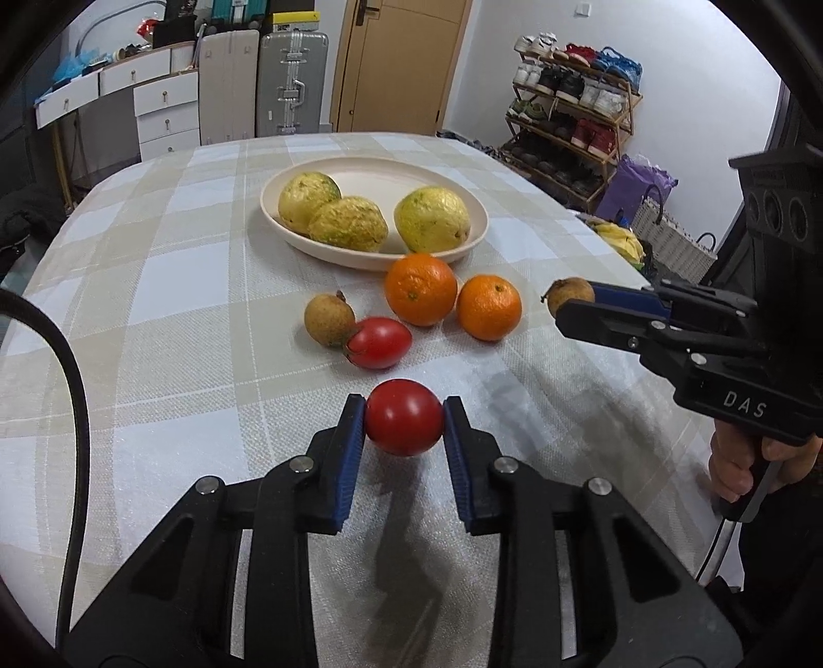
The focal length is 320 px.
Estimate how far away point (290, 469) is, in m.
0.073
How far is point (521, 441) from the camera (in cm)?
17.7
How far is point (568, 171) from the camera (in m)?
1.578
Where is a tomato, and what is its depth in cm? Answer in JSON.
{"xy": [404, 425], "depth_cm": 10.6}
